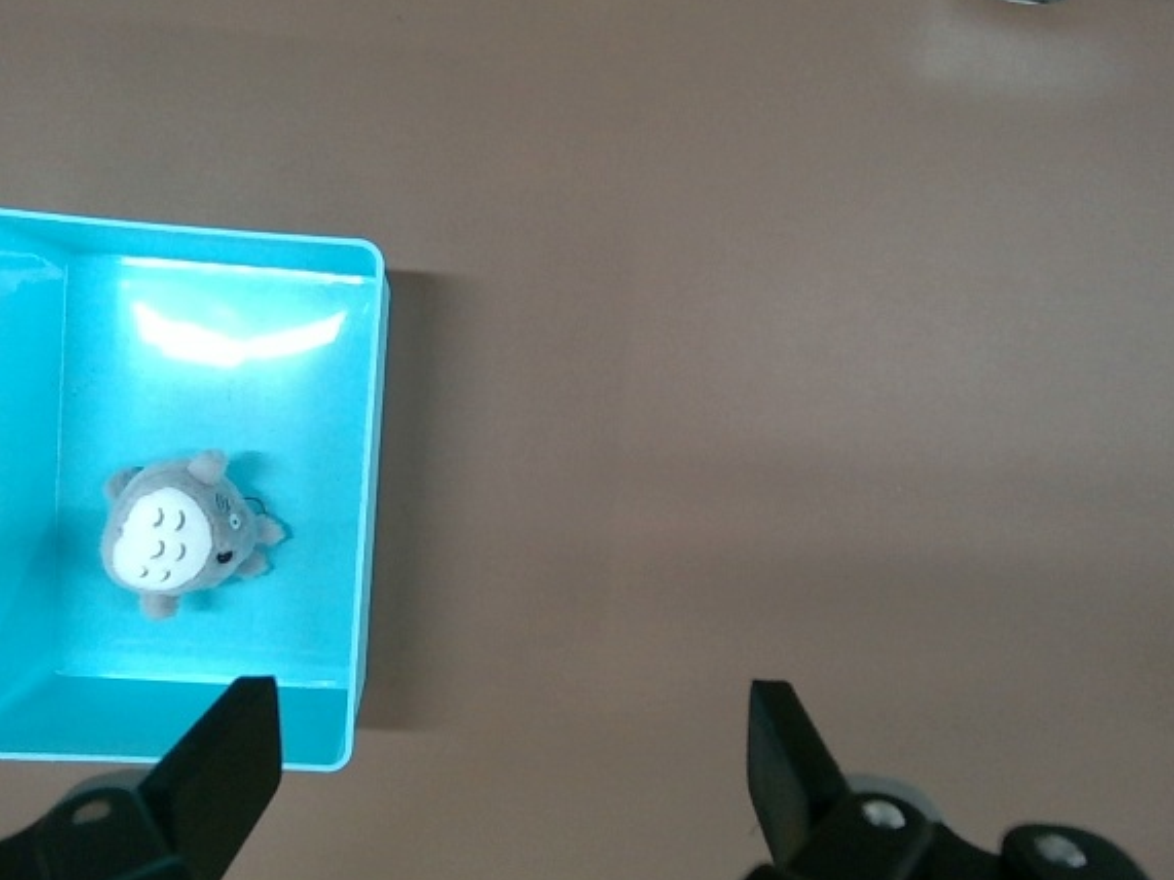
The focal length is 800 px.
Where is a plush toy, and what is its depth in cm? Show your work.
Location: (184, 533)
Edges: (154, 464), (211, 585)
Apparent size = √((211 − 154)² + (585 − 464)²) = 134 px
Actual size ≈ 8.7 cm
Depth = focal length × actual size / apparent size = 800 × 8.7 / 134 = 51.9 cm
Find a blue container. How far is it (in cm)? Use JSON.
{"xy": [116, 344], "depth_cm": 55.1}
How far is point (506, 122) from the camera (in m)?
0.565
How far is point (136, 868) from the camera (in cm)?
8.8
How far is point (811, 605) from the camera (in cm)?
60.6
